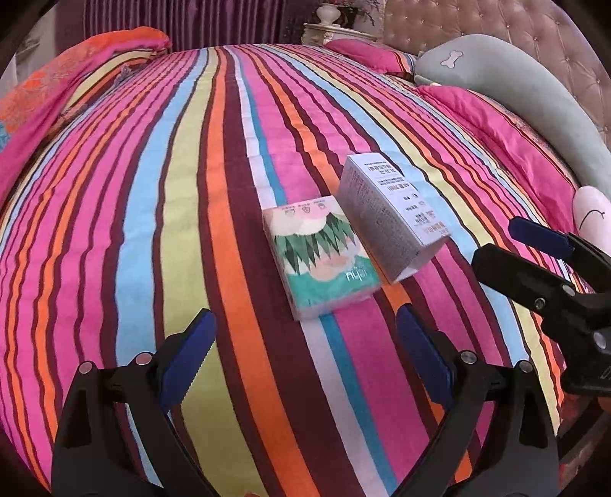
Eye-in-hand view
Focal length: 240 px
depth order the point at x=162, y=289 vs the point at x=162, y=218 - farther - The point at x=162, y=218
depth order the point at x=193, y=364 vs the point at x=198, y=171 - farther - The point at x=198, y=171
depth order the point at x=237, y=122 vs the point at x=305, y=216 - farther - The point at x=237, y=122
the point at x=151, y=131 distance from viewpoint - 21.7 cm
